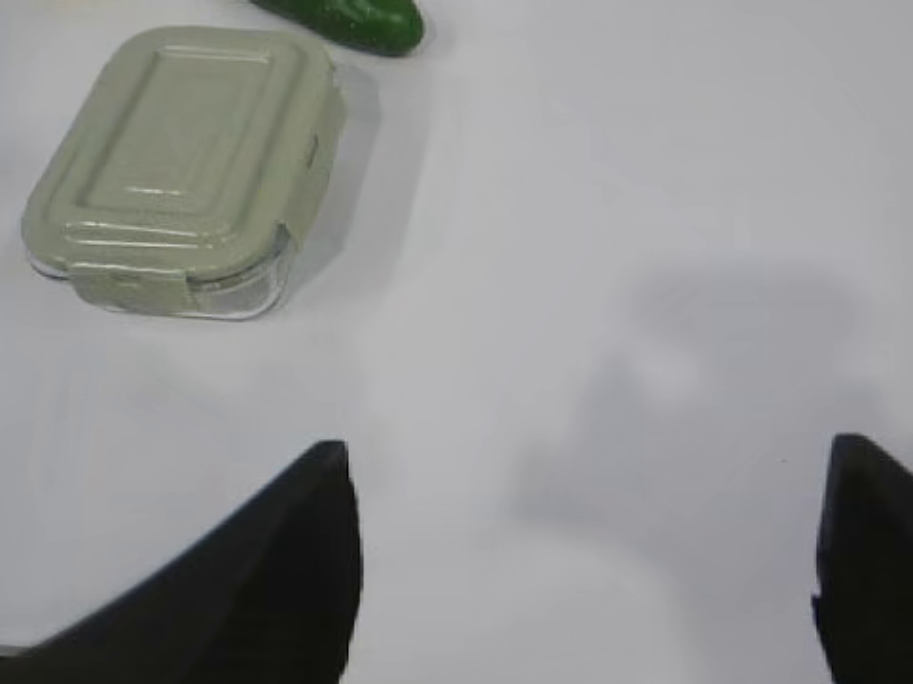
Distance from the fingertips to the lunch box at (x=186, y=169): 320mm.
